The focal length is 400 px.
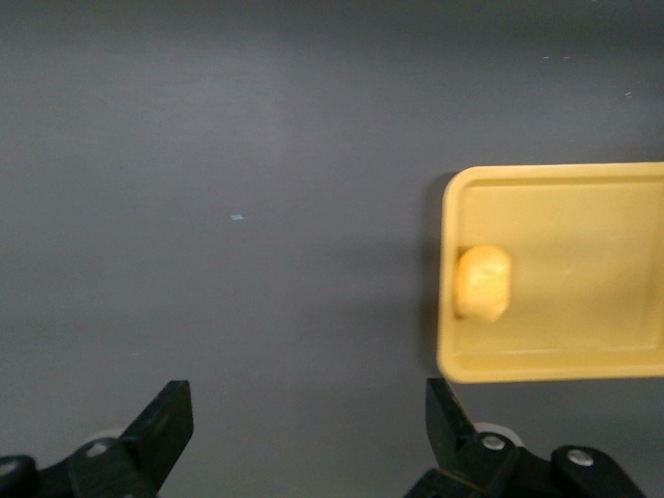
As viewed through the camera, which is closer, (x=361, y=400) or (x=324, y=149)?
(x=324, y=149)

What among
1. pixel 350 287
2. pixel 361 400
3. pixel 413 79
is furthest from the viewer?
pixel 361 400

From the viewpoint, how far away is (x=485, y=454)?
0.101 m

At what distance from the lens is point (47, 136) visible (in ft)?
1.481

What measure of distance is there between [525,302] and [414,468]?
0.275m

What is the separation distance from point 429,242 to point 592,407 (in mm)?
328

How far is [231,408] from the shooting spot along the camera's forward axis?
53.1cm

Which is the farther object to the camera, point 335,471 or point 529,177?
point 335,471

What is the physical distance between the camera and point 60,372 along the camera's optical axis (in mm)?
516

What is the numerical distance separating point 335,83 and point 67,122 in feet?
0.998

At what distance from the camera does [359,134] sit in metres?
0.456

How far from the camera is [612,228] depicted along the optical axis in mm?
484

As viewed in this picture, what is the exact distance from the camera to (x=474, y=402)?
0.534 m

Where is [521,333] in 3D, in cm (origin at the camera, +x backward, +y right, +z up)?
(-51.2, 23.8, -10.3)

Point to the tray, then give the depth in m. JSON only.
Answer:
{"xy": [590, 249], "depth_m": 0.489}

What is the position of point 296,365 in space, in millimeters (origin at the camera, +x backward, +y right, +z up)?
(-519, -50, -145)

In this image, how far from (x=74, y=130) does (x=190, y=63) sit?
0.502ft

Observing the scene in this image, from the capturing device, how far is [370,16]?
430mm
